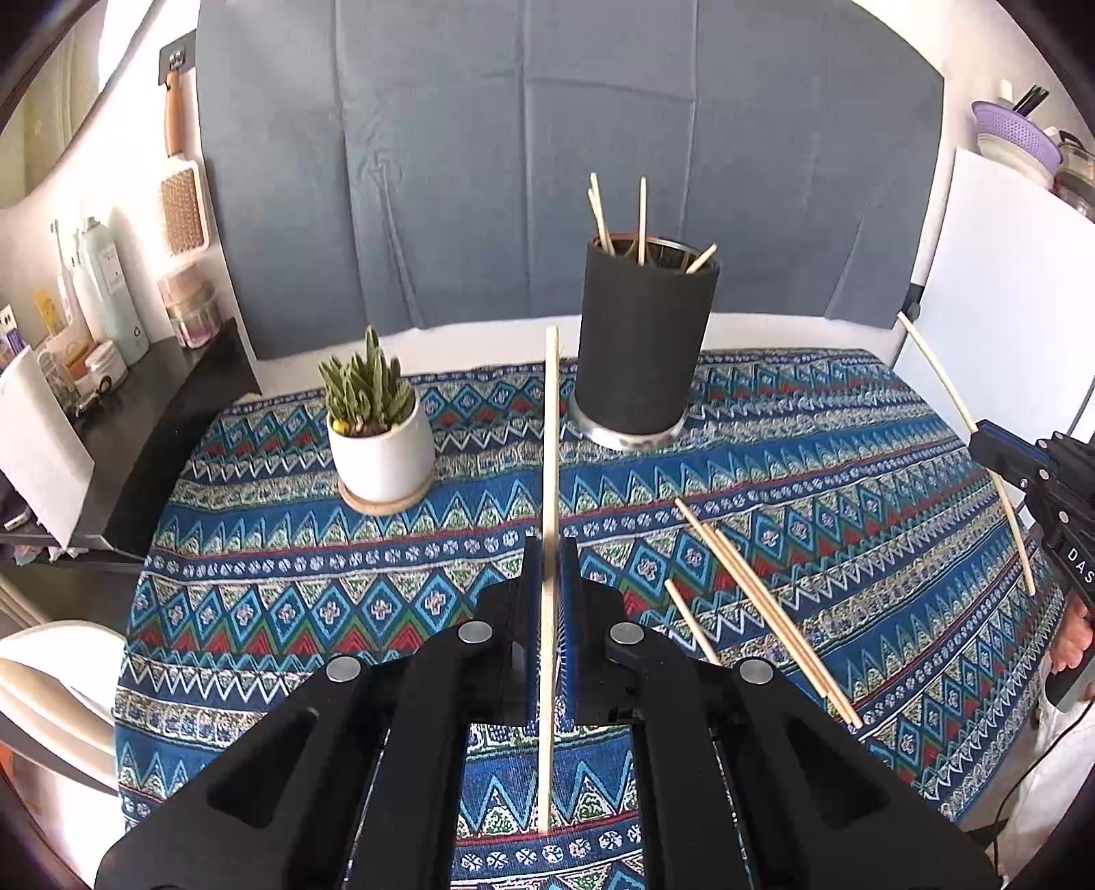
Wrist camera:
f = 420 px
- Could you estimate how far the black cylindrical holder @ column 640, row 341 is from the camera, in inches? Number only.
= 12.0
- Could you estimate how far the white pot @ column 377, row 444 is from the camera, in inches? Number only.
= 10.3
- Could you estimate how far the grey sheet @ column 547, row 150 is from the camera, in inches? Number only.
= 15.2
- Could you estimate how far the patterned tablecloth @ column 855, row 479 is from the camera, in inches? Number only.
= 13.7
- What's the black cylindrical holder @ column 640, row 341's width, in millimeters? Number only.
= 99
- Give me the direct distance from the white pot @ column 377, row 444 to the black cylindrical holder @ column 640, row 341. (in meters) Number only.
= 0.202
